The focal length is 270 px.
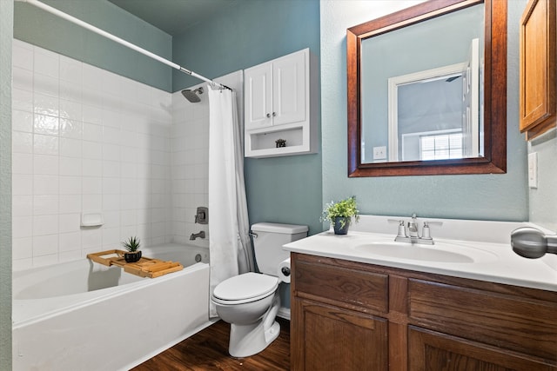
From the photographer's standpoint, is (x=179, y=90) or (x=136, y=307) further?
(x=179, y=90)

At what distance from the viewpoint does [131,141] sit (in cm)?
260

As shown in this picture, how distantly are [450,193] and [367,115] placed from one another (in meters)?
0.62

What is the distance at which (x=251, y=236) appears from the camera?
7.55ft

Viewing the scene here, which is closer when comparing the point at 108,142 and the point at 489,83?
the point at 489,83

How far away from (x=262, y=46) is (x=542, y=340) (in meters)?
2.43

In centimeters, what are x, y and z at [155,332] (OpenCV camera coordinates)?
(-79, 95, 174)

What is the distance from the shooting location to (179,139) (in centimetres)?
292

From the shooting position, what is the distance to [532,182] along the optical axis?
3.67 feet

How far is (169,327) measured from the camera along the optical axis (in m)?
1.82

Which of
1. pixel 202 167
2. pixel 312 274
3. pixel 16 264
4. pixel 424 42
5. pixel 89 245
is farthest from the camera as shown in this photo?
pixel 202 167

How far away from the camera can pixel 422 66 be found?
4.77ft

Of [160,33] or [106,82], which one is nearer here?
[106,82]

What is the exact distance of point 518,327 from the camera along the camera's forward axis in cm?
82

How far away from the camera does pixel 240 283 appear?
5.91ft

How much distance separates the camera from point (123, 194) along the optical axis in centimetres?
251

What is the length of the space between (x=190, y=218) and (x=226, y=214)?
762mm

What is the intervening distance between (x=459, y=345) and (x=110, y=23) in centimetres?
329

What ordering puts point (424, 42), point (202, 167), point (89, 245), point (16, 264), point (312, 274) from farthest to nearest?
point (202, 167)
point (89, 245)
point (16, 264)
point (424, 42)
point (312, 274)

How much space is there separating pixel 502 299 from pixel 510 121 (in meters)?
0.83

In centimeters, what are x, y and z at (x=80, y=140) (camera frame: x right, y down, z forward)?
(-163, -37, 223)

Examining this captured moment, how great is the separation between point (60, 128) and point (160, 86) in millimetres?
1078

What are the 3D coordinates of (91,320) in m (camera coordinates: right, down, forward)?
(-1.00, 0.72, 1.45)
